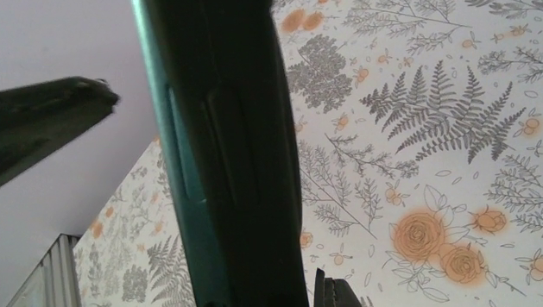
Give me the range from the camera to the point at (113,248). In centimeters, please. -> It's roughly 60.8 cm from the lens.
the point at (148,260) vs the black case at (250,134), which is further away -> It's the point at (148,260).
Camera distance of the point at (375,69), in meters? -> 0.402 m.
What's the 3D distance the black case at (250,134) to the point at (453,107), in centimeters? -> approx 31.4 cm
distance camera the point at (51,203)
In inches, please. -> Roughly 27.9 in.
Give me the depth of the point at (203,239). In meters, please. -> Close to 0.069 m.
